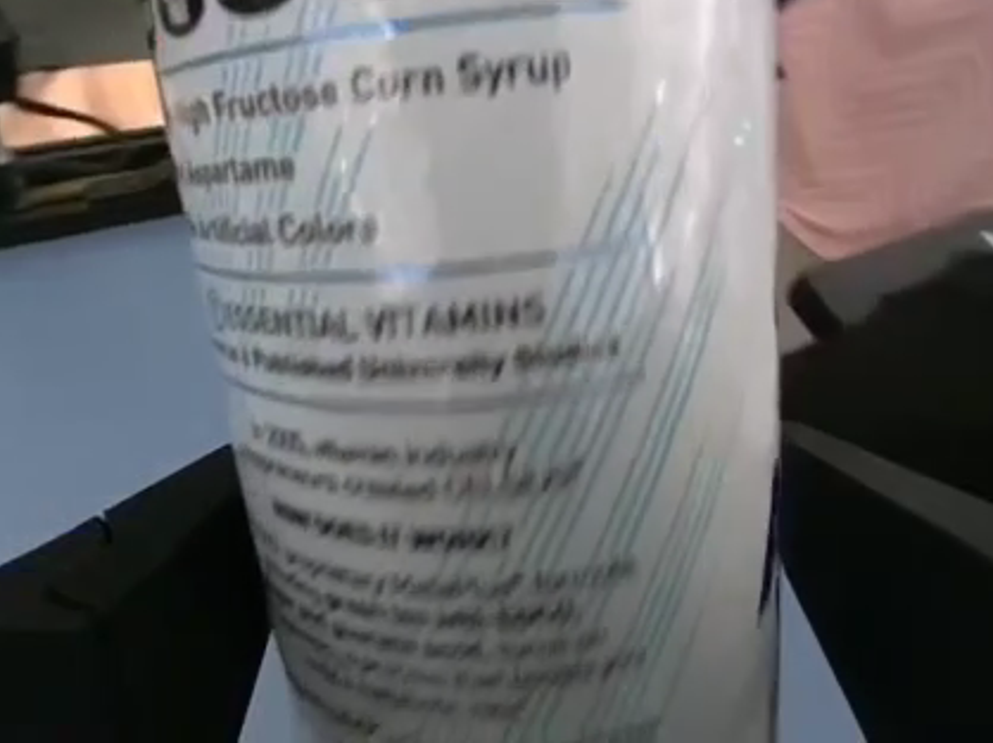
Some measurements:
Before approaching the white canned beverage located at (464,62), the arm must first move one centimetre left and five centimetres up.
